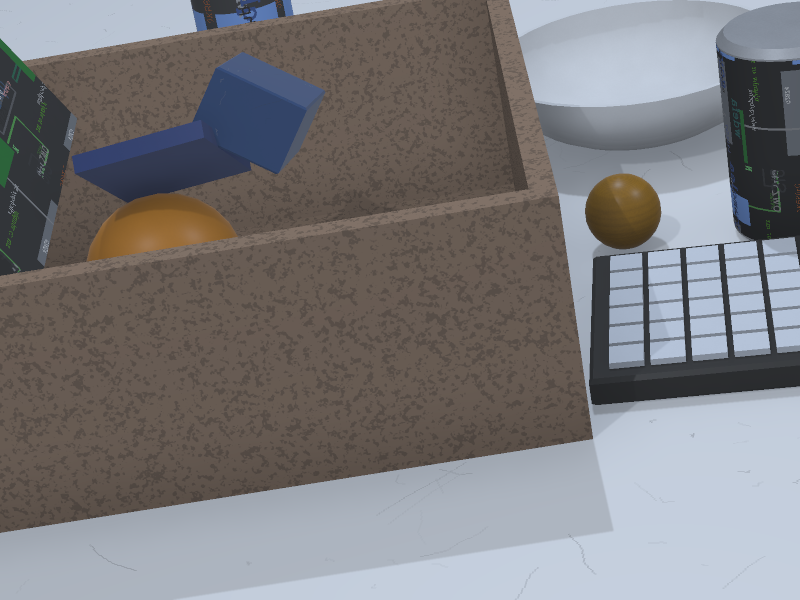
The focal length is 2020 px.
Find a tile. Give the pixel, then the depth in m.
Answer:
(159,162), 0.981 m

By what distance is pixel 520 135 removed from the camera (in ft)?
3.000

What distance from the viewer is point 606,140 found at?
45.06 inches

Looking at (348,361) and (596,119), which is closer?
(348,361)

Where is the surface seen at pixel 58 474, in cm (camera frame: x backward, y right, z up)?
(-90.2, -15.2, -7.8)

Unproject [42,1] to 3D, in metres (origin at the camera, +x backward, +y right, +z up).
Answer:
(-1.650, -0.292, 0.243)

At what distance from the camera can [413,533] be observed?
2.815 feet

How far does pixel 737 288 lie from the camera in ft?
3.184

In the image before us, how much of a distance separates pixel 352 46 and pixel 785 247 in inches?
10.74

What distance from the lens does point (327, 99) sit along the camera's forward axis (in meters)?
1.133

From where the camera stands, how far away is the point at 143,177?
99.9 cm

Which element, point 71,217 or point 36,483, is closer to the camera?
point 36,483

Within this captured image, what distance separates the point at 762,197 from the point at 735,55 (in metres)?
0.076

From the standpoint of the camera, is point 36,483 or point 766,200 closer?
point 36,483

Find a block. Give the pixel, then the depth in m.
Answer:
(259,111), 0.971 m

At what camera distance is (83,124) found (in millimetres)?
1135

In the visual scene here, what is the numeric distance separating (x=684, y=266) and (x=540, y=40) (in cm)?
29.4

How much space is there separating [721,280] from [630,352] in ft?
0.270

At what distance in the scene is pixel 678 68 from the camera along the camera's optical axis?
125.4 centimetres
